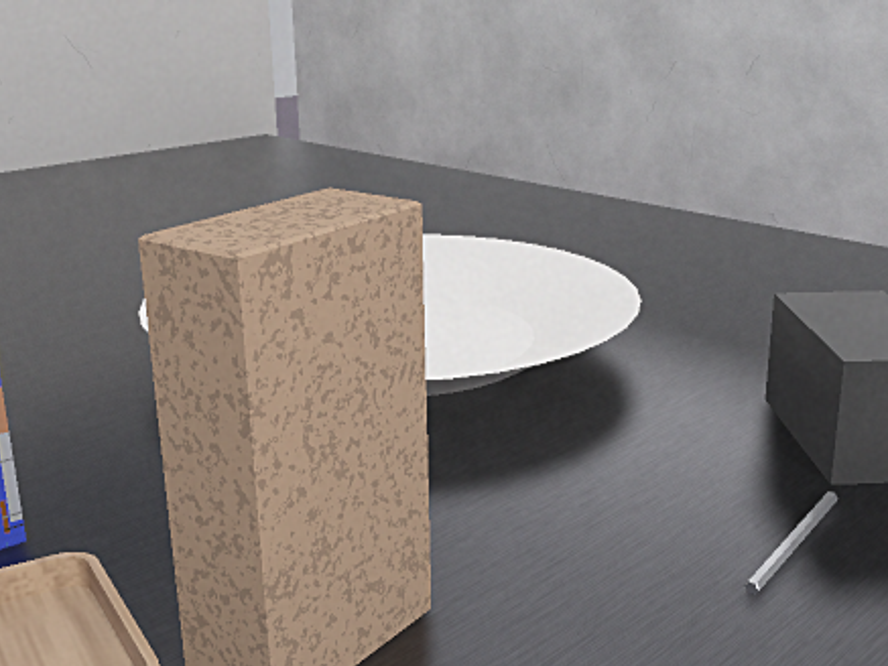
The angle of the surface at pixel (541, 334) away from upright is 70°.
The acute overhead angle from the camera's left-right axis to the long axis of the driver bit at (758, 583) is 54°.
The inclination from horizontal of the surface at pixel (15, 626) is 0°.
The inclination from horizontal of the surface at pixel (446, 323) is 0°.
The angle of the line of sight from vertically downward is 71°.
